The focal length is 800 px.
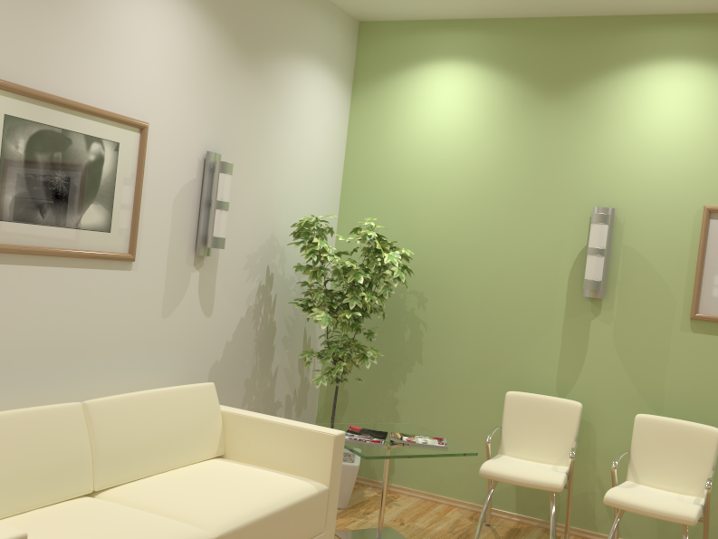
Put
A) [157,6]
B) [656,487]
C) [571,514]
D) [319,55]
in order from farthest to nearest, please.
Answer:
[319,55] > [571,514] > [656,487] > [157,6]

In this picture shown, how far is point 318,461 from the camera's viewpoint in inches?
158

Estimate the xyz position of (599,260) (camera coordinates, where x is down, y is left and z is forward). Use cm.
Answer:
(-6, -151, 497)

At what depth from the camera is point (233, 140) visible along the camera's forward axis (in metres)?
4.74

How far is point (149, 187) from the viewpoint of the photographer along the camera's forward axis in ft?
13.6

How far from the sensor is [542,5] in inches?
201

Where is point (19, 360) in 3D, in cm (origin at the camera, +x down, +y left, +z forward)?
(39, 147, 354)

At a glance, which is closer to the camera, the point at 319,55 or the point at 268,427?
the point at 268,427

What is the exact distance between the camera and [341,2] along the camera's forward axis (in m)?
5.55

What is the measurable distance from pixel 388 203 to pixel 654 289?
193 cm

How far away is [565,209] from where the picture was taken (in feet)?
17.1

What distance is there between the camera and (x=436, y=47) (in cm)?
566

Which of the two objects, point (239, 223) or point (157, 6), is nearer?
point (157, 6)

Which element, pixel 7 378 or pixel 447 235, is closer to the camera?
pixel 7 378

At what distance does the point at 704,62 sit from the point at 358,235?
2386mm

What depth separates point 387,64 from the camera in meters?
5.83

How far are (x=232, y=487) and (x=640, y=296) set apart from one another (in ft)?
9.23

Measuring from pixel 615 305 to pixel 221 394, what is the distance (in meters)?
2.52

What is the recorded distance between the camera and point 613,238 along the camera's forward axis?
16.6 ft

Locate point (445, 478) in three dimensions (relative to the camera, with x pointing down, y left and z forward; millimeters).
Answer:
(1450, -596, 5511)

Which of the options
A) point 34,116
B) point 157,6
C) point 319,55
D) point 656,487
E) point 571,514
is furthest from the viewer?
point 319,55

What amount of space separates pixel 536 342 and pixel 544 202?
0.93 metres

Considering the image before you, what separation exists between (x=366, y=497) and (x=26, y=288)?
285cm
